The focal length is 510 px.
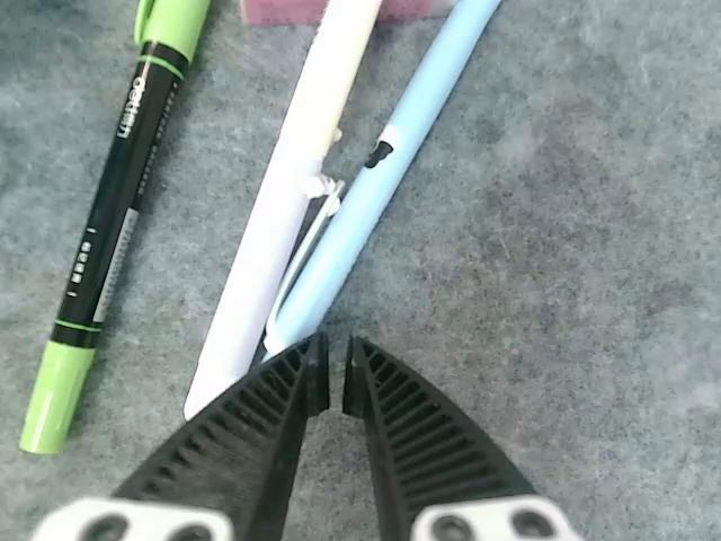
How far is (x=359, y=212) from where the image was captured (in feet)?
0.42

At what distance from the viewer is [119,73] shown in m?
0.13

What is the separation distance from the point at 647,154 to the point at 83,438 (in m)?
0.17

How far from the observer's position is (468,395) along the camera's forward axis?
0.14 meters

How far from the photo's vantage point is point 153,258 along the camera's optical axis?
0.13m

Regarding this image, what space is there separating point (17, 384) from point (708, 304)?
188 mm

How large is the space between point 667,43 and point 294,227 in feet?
0.41

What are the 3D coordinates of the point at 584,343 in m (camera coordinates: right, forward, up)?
(0.064, 0.144, -0.022)

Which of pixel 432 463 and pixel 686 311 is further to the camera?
pixel 686 311

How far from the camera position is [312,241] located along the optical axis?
13.3 cm

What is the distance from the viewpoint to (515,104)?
0.15 meters

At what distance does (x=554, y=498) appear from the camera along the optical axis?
5.54 inches

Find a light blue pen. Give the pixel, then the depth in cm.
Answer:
[411,118], 13.2 cm

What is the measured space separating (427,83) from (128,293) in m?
0.09

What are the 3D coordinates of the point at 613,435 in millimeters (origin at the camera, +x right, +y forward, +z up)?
(73, 144, -48)

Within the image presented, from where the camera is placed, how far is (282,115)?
13.8cm

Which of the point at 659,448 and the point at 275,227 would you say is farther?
the point at 659,448
